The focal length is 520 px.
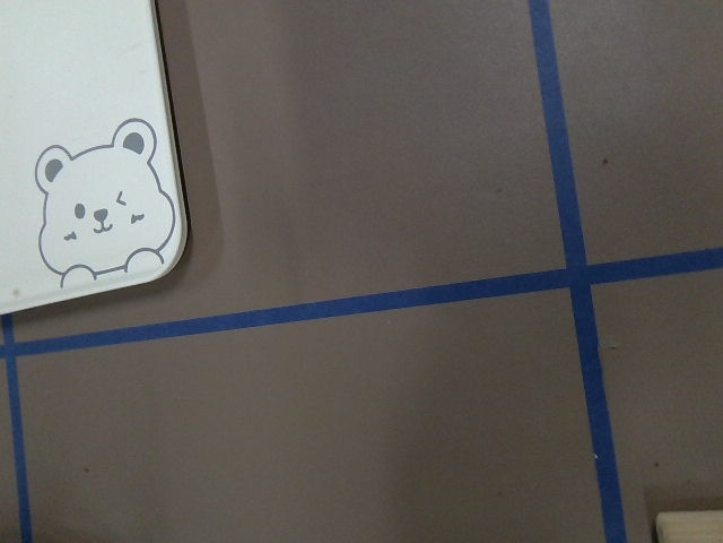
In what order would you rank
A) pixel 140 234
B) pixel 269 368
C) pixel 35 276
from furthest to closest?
pixel 35 276 → pixel 140 234 → pixel 269 368

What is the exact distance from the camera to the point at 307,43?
1.052 feet

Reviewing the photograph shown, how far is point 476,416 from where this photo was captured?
0.939ft

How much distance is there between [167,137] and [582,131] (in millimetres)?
249

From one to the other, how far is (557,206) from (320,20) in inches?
7.08

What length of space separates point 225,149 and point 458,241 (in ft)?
0.53

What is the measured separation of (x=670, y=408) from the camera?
0.26 metres

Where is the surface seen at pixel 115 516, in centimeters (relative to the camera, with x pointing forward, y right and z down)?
(35.5, -16.8, 16.8)

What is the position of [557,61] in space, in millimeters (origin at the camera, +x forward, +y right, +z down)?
(278, 103, -111)

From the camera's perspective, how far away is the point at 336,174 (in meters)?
0.31

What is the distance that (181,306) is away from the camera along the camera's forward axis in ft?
1.13

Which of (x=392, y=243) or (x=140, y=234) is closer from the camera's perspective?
(x=392, y=243)

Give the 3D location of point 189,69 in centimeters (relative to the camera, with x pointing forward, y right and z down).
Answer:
(34.5, -11.5, -13.2)

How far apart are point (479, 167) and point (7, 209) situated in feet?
1.13

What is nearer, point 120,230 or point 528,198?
point 528,198

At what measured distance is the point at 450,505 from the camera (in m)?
0.29

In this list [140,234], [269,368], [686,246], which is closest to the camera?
[686,246]

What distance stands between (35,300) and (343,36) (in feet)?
0.92

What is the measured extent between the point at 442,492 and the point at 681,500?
0.12 m

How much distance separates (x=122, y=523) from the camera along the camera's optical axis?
1.159 feet

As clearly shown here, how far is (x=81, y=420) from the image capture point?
365mm

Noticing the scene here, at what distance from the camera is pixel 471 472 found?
0.29 m

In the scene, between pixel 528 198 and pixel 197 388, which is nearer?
pixel 528 198
